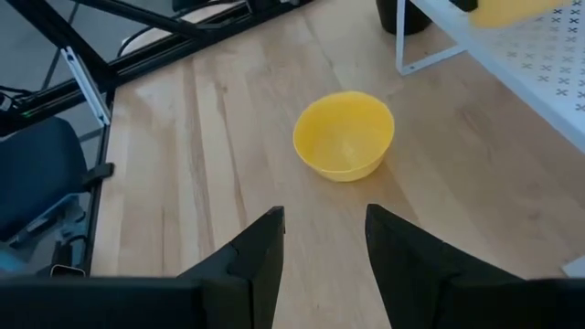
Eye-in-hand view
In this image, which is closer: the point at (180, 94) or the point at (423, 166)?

the point at (423, 166)

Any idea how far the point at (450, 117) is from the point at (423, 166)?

8.0 centimetres

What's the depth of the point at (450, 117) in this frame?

37.0 centimetres

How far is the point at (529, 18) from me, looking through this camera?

23.7 centimetres

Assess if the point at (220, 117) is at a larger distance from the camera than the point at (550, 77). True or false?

true

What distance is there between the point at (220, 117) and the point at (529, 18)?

40.0 centimetres

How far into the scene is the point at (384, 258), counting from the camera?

8.7 centimetres

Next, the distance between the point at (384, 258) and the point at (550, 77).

21.5 centimetres

